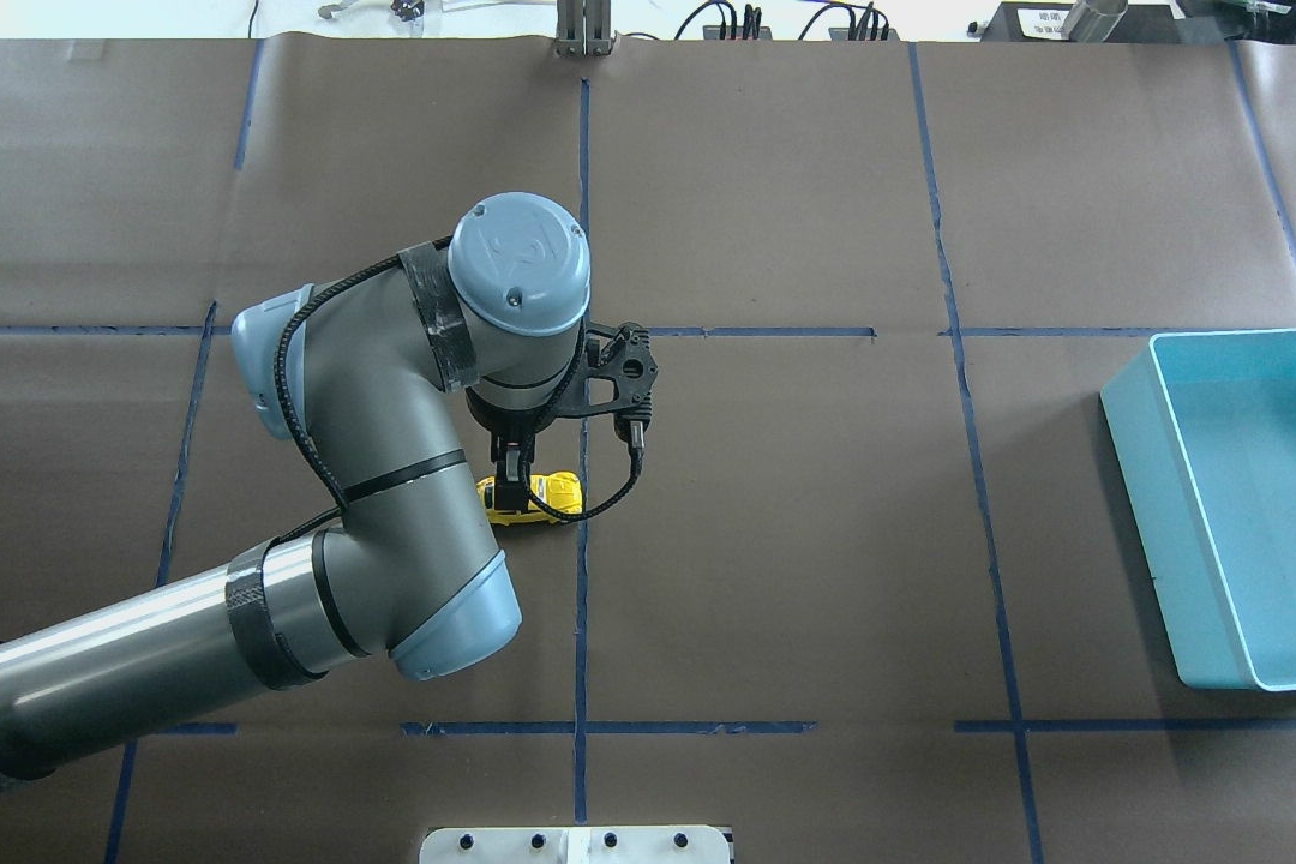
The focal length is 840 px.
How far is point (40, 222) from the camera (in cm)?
93.7
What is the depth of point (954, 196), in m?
0.969
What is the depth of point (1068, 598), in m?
0.798
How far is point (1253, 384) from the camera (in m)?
0.876
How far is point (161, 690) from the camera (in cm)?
43.7
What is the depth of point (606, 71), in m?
1.022
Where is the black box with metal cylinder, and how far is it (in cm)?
(1042, 21), 109.8 cm
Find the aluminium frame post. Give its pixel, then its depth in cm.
(582, 28), 99.2 cm
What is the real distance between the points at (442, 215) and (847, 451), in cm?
51.3
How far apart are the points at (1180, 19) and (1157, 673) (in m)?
0.882
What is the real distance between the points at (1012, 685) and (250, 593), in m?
0.669
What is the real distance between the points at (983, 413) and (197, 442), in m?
0.804
